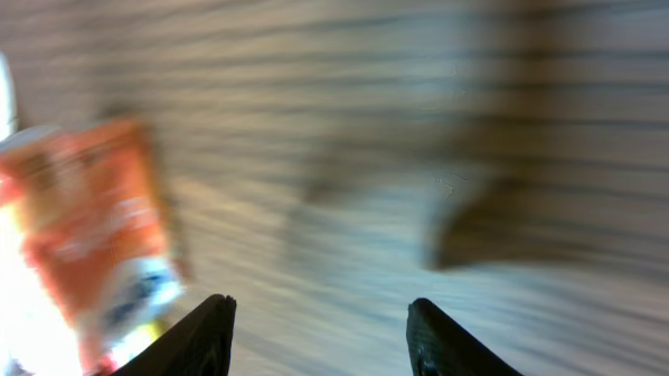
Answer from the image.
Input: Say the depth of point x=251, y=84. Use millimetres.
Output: Approximately 103 millimetres.
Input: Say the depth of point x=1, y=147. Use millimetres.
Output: Approximately 102 millimetres.
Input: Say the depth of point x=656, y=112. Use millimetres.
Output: Approximately 73 millimetres.
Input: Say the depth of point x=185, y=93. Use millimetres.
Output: Approximately 113 millimetres.
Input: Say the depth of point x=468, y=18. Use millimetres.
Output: Approximately 78 millimetres.
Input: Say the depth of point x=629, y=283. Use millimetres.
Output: Approximately 89 millimetres.
